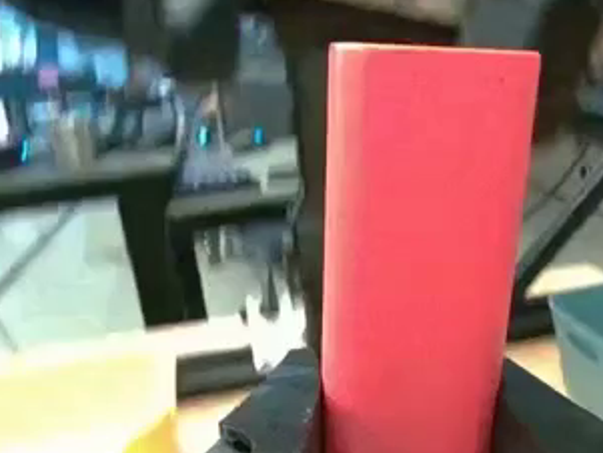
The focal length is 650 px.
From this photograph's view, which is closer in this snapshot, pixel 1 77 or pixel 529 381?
pixel 529 381

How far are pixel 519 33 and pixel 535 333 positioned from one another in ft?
1.83

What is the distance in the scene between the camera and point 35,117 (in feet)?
4.01

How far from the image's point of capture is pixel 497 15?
13.0 cm

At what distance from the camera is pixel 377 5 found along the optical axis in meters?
0.16

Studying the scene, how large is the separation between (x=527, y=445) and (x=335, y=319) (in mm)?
28

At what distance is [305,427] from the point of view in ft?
0.25

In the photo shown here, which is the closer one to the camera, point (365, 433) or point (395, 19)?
point (365, 433)

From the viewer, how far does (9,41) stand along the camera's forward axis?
4.137 feet

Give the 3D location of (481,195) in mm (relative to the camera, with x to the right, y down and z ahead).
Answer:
(22, -4, 78)

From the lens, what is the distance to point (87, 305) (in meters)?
3.15

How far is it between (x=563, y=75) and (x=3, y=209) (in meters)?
1.12

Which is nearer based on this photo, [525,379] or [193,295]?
[525,379]

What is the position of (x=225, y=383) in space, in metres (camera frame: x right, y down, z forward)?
(-0.070, 0.148, 0.608)

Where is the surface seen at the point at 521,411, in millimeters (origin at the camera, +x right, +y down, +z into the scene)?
(28, 23, 79)

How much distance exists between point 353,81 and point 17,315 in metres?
3.37

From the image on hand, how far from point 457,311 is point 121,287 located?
3423mm

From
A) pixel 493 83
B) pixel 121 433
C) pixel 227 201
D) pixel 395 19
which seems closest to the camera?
pixel 493 83

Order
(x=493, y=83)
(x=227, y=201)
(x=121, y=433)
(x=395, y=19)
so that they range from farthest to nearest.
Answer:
(x=227, y=201) → (x=121, y=433) → (x=395, y=19) → (x=493, y=83)

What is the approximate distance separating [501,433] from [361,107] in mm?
45

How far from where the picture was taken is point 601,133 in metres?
0.18

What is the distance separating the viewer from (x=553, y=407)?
8.0 centimetres

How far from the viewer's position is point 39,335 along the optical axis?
286.0cm
